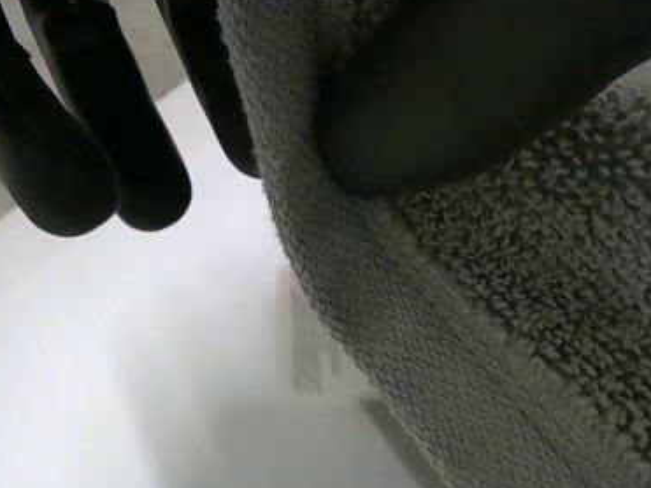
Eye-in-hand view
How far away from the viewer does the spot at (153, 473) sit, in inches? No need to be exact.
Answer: 9 inches
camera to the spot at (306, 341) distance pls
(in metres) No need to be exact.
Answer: 0.23 metres
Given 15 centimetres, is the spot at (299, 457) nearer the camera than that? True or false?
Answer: False
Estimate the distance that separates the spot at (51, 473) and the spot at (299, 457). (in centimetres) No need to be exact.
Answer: 11 centimetres
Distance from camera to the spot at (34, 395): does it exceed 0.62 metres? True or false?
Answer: False
